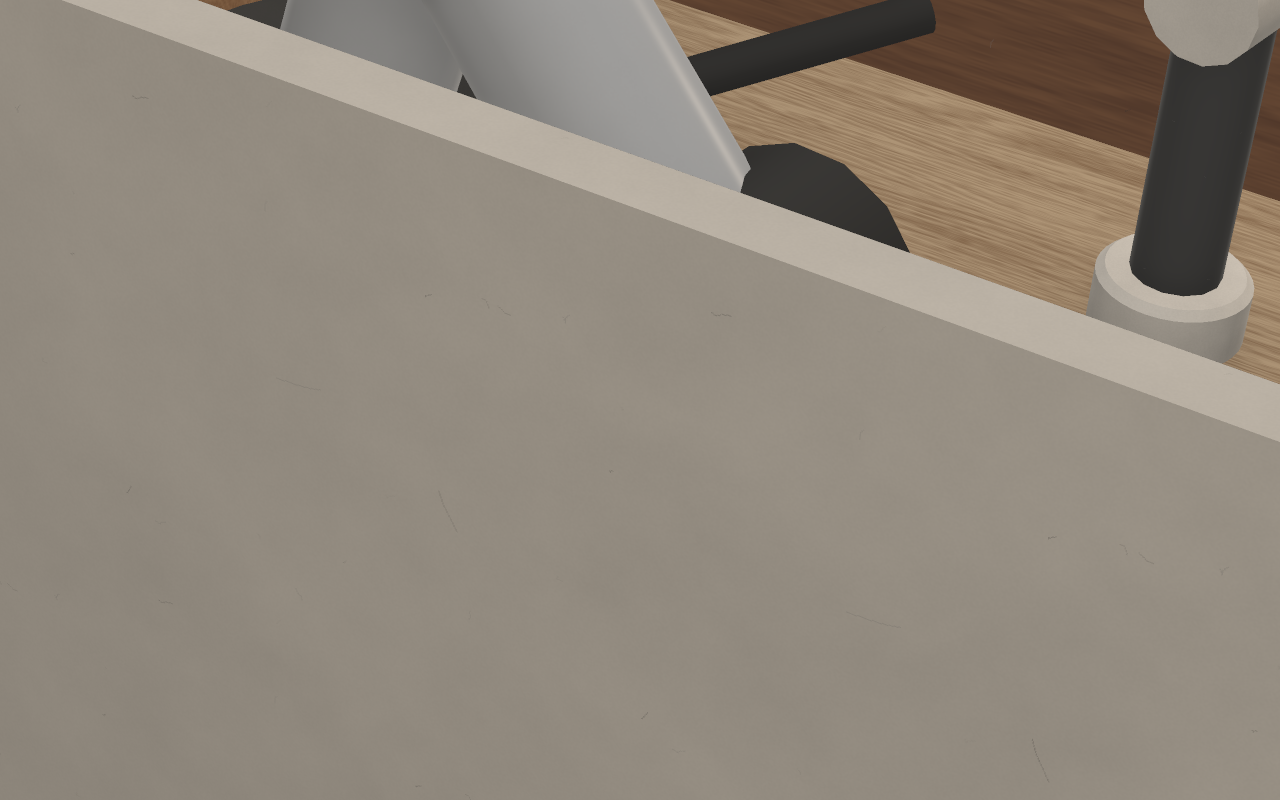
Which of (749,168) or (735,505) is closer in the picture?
(735,505)

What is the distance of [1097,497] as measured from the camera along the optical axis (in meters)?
0.629

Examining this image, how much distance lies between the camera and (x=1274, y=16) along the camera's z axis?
119.8cm

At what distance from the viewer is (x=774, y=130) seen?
1.457 metres

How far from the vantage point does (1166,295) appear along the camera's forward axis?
50.91 inches

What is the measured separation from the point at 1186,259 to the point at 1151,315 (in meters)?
0.030

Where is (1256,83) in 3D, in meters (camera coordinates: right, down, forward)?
(0.267, -0.137, 1.234)

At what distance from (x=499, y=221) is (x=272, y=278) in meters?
0.079

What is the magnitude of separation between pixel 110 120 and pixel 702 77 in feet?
2.289

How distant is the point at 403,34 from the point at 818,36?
1.916ft

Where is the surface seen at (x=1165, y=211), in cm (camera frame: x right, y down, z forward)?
(23.5, -8.4, 127.3)

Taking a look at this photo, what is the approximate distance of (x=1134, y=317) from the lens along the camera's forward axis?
50.83 inches

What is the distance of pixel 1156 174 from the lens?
127.1 centimetres

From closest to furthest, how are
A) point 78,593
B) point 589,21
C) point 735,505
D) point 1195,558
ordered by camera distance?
point 1195,558 → point 735,505 → point 589,21 → point 78,593

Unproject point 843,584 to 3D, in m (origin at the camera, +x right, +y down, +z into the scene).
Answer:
(0.049, 0.044, 0.681)

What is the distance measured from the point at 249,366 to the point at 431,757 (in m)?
0.125

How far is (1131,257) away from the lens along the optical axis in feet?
4.294

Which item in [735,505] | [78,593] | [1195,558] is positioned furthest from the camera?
[78,593]

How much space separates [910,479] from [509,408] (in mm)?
111

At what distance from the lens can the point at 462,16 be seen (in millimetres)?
801

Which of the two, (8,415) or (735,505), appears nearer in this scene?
(735,505)

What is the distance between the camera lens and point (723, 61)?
1.404 meters
